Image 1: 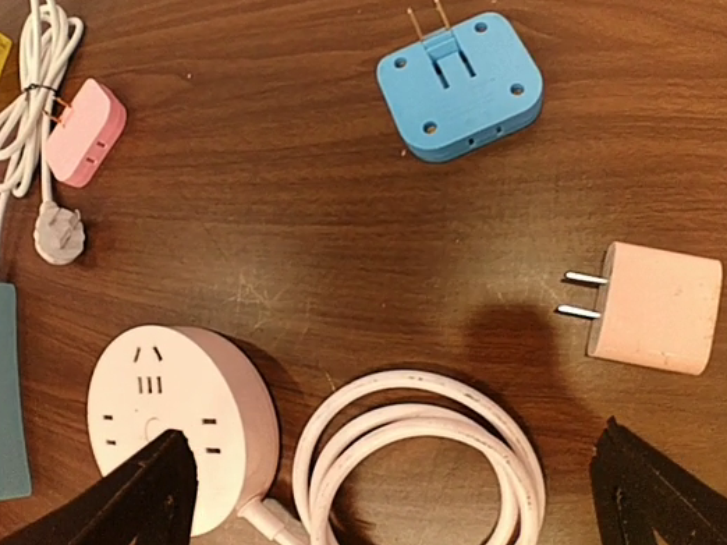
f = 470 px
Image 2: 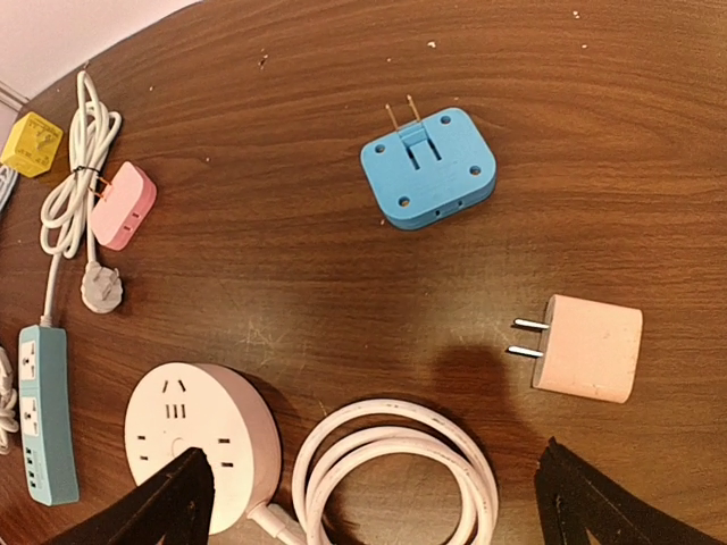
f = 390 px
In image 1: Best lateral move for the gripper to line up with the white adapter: left.
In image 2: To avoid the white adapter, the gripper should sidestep right.
